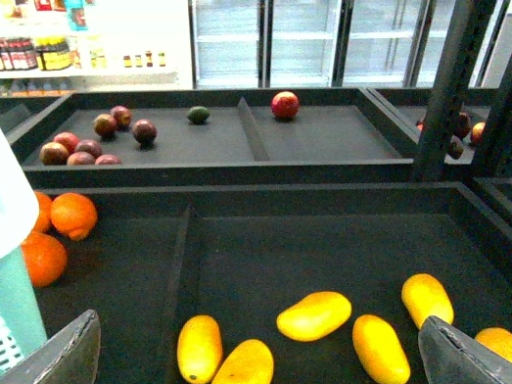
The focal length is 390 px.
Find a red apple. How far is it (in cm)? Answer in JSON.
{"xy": [284, 105], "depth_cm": 142.0}
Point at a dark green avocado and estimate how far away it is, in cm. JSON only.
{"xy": [198, 115], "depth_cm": 142.8}
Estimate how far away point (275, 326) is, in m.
0.627
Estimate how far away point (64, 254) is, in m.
0.718
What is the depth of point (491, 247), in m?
0.730
